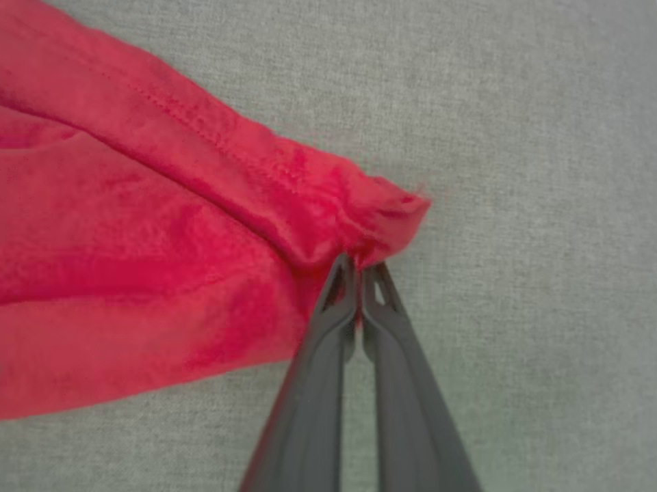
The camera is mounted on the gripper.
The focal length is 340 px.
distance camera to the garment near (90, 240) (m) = 0.113
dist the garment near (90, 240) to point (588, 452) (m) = 0.208
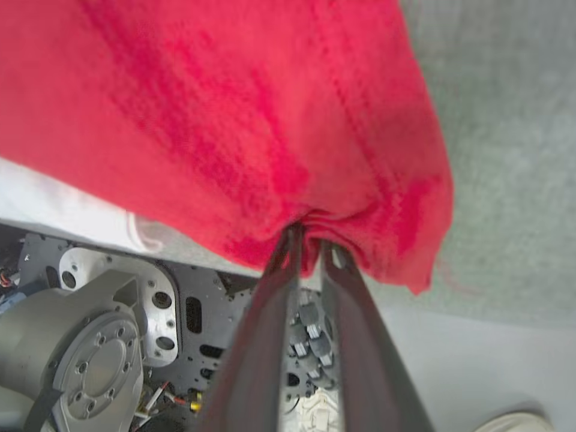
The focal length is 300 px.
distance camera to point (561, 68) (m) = 0.061
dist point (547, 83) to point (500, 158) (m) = 0.020
